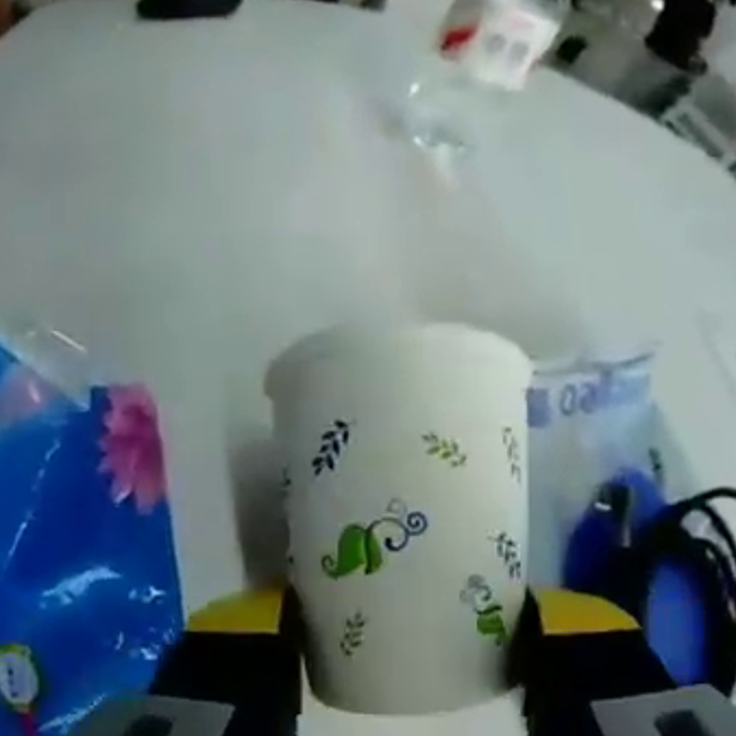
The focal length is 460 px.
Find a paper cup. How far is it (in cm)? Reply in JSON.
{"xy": [395, 421], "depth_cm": 8.9}
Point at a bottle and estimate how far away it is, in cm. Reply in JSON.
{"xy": [501, 20], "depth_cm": 17.7}
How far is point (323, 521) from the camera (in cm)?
8.9
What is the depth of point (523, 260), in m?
0.238
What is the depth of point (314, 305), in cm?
17.3
